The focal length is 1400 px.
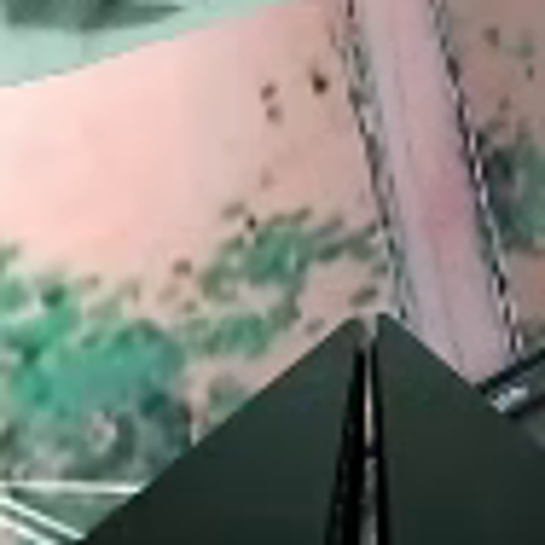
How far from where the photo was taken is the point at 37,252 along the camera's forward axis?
403 mm

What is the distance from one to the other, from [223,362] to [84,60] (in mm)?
107

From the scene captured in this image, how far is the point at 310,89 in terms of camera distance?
1.490 feet

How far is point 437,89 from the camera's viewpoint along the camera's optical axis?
0.49 meters

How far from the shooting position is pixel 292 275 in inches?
18.09

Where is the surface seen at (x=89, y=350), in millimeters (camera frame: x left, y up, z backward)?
(53, -23, -417)

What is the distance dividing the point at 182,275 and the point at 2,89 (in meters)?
0.08

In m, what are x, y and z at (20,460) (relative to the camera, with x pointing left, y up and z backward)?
(0.071, -0.053, -0.408)

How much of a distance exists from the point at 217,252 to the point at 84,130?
6.1 cm

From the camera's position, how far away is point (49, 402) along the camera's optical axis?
0.41 m

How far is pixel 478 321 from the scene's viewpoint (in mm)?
519

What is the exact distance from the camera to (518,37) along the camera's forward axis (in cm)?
51.1

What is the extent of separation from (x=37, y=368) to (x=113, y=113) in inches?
3.03

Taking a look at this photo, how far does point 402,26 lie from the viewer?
0.47 metres

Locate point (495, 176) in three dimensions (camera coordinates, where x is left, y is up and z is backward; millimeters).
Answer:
(-83, 35, -513)

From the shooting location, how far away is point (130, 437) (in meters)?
0.43

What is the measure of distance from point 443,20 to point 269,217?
0.10m
